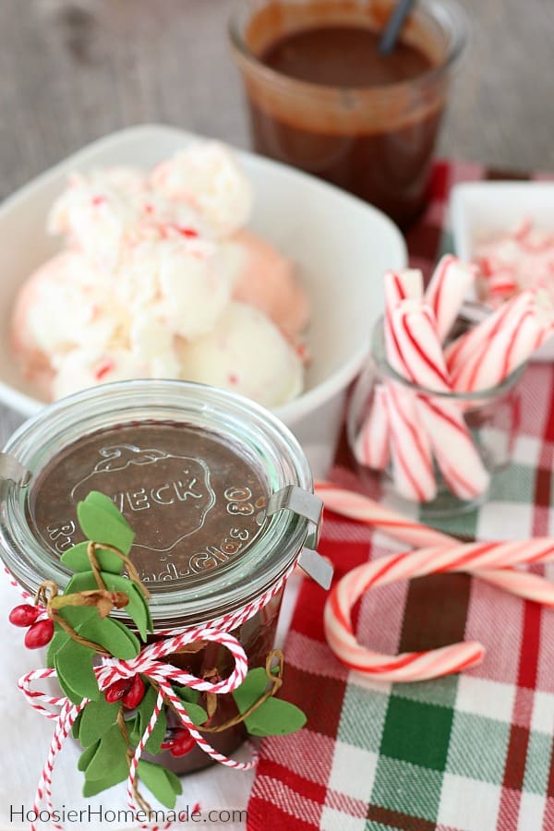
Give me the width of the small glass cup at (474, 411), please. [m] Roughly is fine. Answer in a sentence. From the image, the width of the small glass cup at (474, 411) is estimated at 0.07 meters.
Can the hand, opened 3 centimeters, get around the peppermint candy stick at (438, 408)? Yes.
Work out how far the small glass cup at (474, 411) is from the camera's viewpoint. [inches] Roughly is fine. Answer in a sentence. Measured from the camera, the small glass cup at (474, 411) is 23 inches away.
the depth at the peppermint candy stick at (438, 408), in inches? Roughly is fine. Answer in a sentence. Looking through the camera, the peppermint candy stick at (438, 408) is about 23 inches away.
